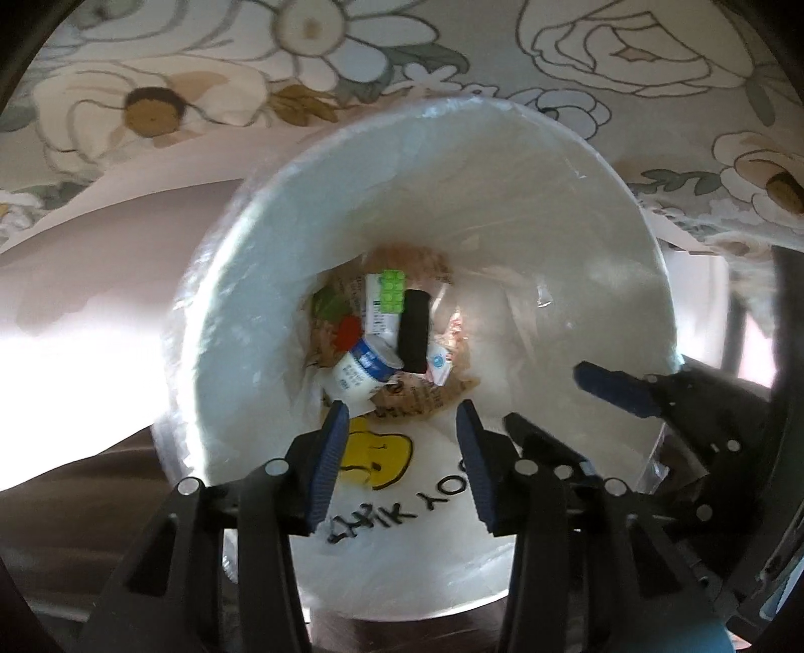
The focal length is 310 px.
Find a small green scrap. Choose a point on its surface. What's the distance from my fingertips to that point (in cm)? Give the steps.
Where the fingertips would meet: at (404, 413), depth: about 13.1 cm
Small green scrap: at (392, 280), depth: about 31.1 cm
Ahead = object depth - fingertip depth = 31.1 - 13.1 = 18.0 cm
Right of the fingertips: about -1.3 cm
Down from the fingertips: about -8.9 cm
Straight-line distance = sqrt(ahead^2 + right^2 + down^2) = sqrt(18.0^2 + (-1.3)^2 + (-8.9)^2) = 20.1 cm
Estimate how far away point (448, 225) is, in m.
0.232
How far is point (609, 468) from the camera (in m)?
0.163
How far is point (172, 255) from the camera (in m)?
0.291
